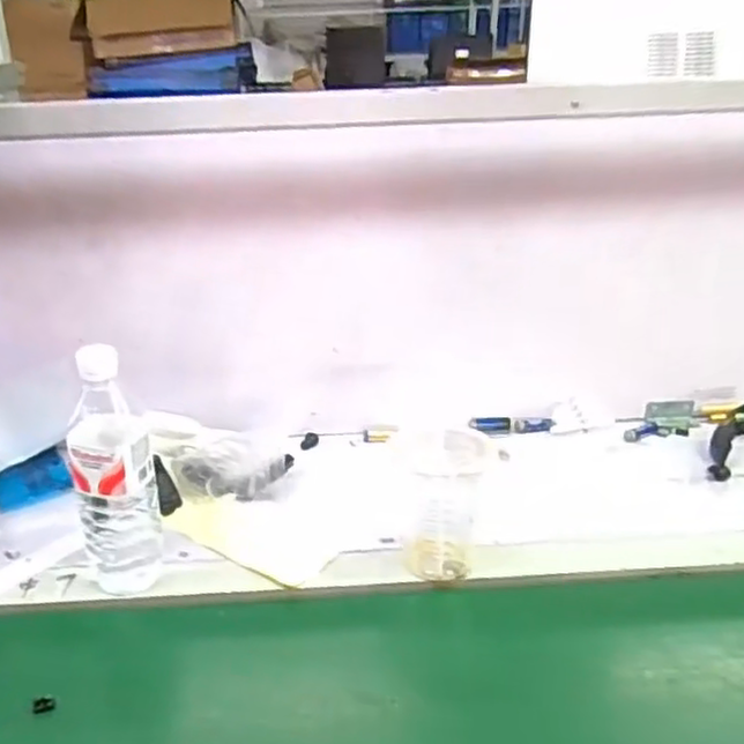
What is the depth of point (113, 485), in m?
0.659
